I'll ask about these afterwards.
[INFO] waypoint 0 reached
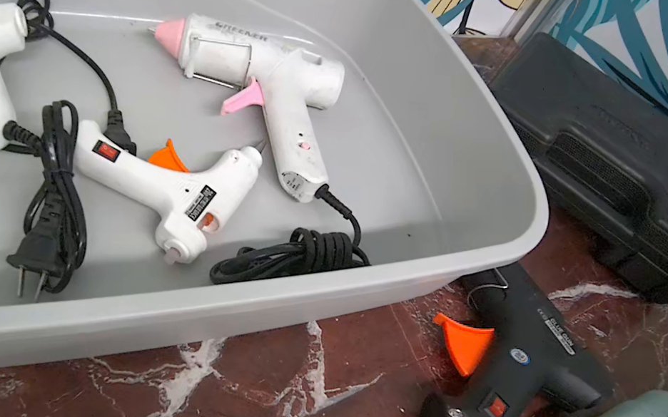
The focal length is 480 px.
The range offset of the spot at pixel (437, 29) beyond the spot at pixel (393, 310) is 7.1 centimetres.
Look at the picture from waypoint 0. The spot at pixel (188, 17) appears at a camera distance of 39.0 centimetres.
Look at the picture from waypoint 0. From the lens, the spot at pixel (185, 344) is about 26.9 centimetres away.
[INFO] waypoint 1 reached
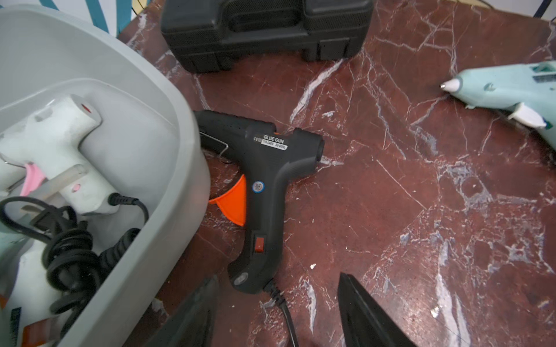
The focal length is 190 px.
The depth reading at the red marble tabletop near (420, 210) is 18.3 centimetres.
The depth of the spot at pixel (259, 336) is 16.4 centimetres.
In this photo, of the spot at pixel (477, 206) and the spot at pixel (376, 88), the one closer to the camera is the spot at pixel (477, 206).
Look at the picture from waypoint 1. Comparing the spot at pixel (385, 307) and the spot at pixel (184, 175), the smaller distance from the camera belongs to the spot at pixel (184, 175).
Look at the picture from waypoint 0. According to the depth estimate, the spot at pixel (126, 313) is 17.2 centimetres from the camera.
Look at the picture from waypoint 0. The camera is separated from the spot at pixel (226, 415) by 25.6 centimetres.
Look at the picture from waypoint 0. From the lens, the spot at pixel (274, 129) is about 37.3 centimetres away.
